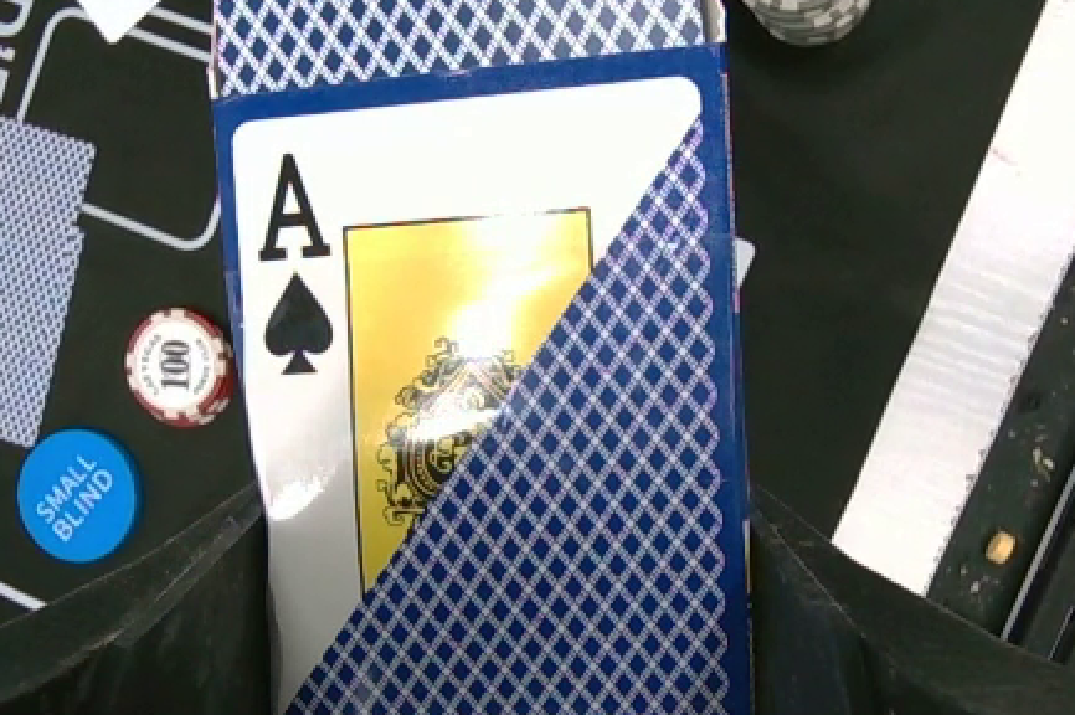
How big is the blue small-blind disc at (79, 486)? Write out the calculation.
Actual size ≈ 5.0 cm
Edges: (79, 430), (79, 562)
Size in the image = 562 - 430 = 132 px
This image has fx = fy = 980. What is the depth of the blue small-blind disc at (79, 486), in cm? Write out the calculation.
Distance = focal length * actual size / size in the image = 980 * 5.0 / 132 = 37.1 cm
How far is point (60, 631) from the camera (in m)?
0.086
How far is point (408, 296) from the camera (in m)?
0.121
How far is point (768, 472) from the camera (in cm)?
32.8
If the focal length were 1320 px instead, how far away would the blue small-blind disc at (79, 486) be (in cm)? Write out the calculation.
Distance = focal length * actual size / size in the image = 1320 * 5.0 / 132 = 50.0 cm
